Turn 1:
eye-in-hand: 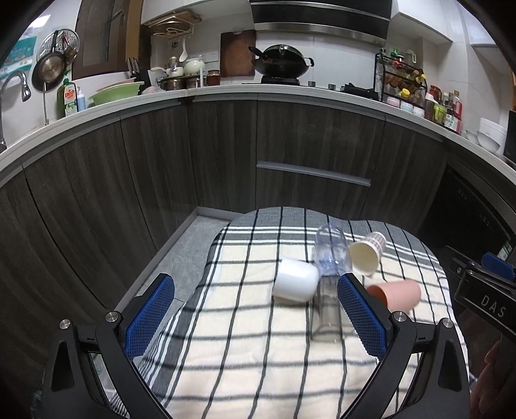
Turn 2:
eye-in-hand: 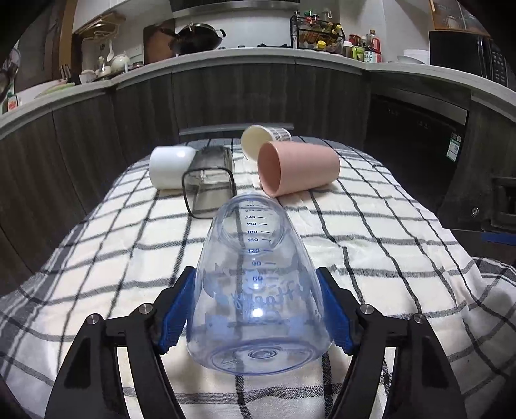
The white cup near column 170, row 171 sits 25.5 cm from the camera.
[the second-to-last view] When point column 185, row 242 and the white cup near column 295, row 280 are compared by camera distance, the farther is point column 185, row 242.
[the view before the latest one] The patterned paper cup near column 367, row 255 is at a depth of 33.5 cm.
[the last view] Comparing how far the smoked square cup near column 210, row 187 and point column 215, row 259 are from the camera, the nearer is point column 215, row 259.
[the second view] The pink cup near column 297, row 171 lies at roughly 23.5 cm from the camera.
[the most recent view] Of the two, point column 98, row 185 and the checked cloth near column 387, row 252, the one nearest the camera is the checked cloth near column 387, row 252.
